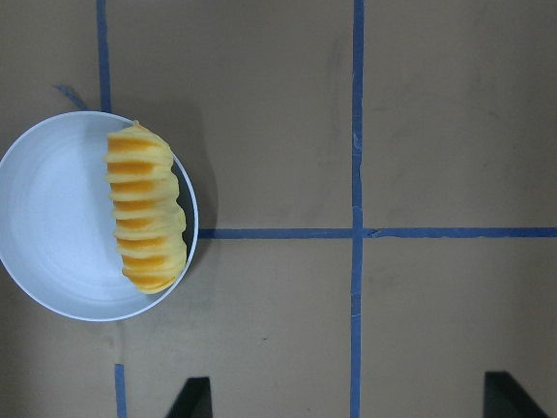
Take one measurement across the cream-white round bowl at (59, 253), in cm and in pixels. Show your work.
Actual span ≈ 19.8 cm
Edge pixels: (99, 112), (99, 320)
Span in the image = 320 − 112 = 208 px
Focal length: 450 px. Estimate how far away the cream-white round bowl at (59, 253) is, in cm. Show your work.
Depth = focal length × actual span / span in the image = 450 × 19.8 / 208 = 42.8 cm
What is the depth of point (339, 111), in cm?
43.5
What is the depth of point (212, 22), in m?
0.426
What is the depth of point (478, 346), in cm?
46.3
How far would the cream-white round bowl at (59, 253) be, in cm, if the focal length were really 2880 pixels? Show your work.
Depth = focal length × actual span / span in the image = 2880 × 19.8 / 208 = 274.2 cm
